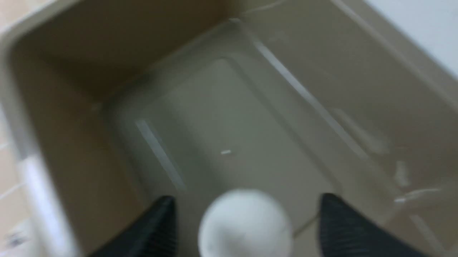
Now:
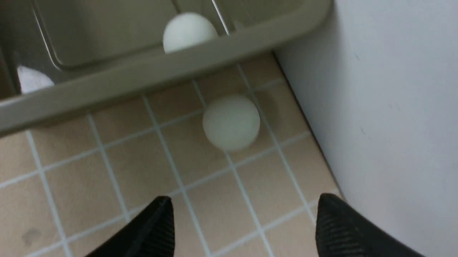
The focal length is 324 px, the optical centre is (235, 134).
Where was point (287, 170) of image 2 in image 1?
out of view
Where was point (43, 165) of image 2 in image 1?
out of view
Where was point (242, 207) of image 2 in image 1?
out of view
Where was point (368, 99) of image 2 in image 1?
out of view
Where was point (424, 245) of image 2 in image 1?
out of view
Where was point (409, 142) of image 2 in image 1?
out of view
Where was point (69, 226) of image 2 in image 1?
out of view
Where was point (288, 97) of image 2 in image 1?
out of view
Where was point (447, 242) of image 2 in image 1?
out of view
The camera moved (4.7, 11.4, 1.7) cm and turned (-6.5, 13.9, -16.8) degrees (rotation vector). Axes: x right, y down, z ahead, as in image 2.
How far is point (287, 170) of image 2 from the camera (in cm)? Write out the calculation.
In image 1: out of view, so can't triangulate
Depth ≈ 23.7 cm
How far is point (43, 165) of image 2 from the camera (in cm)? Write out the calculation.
In image 1: out of view, so can't triangulate
Depth ≈ 20.3 cm
